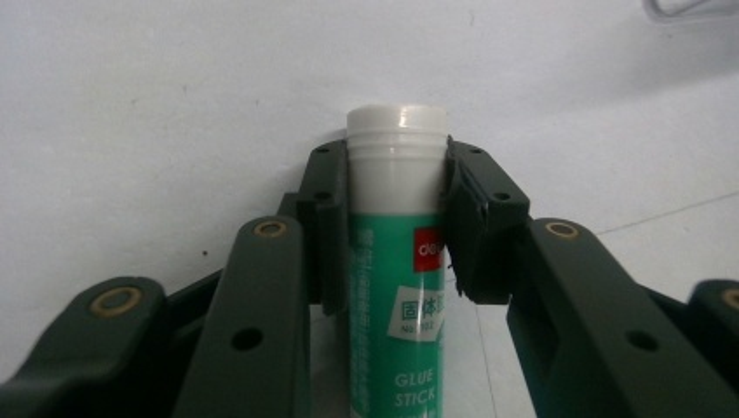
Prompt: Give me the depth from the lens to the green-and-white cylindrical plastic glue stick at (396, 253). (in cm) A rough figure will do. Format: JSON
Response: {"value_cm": 9}

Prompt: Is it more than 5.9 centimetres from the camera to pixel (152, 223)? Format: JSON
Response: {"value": true}

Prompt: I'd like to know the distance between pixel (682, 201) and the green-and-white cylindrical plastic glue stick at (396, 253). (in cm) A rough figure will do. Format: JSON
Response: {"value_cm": 13}

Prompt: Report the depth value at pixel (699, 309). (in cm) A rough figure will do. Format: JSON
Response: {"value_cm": 6}

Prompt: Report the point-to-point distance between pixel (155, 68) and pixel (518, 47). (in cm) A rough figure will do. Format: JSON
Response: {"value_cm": 11}

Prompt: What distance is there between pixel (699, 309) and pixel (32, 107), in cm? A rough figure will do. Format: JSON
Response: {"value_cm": 14}

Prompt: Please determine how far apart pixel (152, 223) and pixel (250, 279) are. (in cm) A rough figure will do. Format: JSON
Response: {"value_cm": 5}

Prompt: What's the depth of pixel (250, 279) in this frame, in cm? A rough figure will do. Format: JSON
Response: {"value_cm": 6}

